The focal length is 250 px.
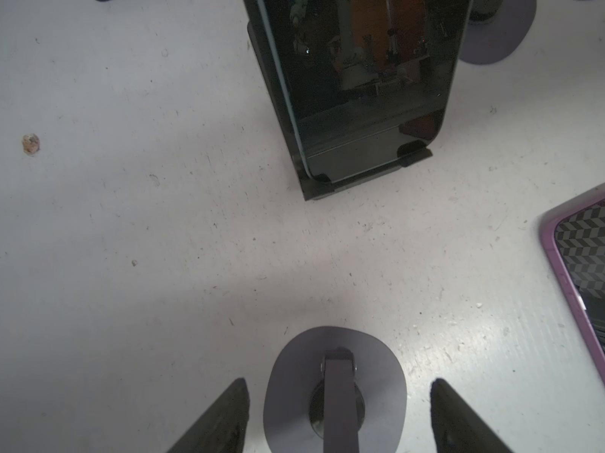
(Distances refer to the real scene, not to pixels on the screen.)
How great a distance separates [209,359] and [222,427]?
0.299 feet

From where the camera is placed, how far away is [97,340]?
0.16 m

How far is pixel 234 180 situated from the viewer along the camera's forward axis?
17.0 centimetres

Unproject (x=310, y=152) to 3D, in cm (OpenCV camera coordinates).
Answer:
(0.6, -3.3, 12.6)

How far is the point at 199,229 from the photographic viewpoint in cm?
16.7

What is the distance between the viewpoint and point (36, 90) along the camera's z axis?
0.19 metres

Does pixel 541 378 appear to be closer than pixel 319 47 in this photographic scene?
No

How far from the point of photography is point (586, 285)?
133 mm

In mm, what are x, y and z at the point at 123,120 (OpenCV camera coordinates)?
(-110, -61, 183)

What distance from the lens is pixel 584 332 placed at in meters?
0.13

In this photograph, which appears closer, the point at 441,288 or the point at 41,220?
the point at 441,288

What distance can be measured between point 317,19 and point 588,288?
0.663ft

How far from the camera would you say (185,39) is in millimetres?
189

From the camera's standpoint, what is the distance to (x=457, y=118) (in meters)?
0.16

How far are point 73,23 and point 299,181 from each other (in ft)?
0.59

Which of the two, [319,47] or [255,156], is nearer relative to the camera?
[319,47]

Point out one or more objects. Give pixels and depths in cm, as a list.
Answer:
- empty round-based stand [376,377]: 14.2 cm
